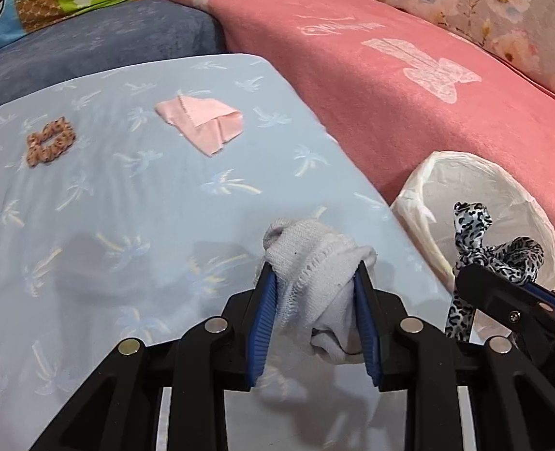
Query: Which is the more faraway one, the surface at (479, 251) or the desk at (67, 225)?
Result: desk at (67, 225)
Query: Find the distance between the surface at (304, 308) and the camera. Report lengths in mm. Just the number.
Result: 104
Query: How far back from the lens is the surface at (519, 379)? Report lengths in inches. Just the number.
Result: 1.9
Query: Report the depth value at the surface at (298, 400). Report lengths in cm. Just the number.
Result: 18.0
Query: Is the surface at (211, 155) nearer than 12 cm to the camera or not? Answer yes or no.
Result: no
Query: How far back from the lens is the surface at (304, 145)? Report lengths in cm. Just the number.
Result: 33.4
